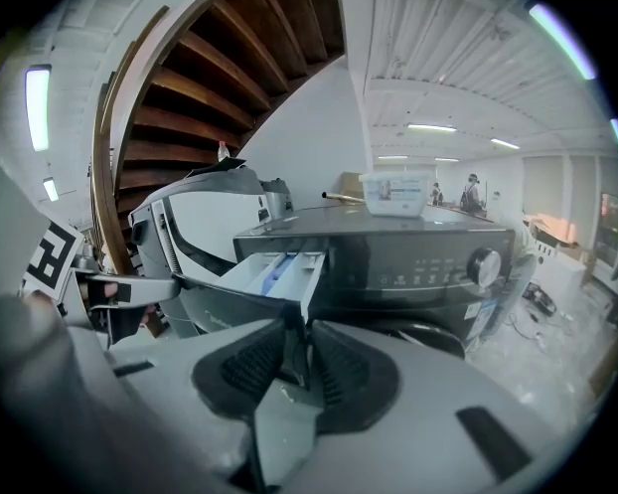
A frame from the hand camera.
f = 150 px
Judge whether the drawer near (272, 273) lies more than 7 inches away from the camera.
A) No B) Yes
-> B
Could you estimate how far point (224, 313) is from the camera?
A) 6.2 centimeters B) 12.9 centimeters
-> B
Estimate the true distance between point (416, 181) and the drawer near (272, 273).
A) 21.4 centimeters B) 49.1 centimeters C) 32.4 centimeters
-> C
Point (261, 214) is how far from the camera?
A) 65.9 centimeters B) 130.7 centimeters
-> A
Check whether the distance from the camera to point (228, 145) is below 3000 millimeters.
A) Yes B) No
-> A
